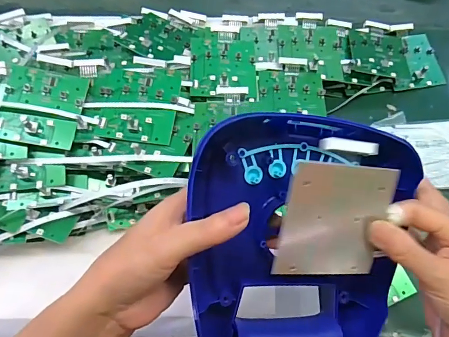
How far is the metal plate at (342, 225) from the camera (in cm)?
25.4
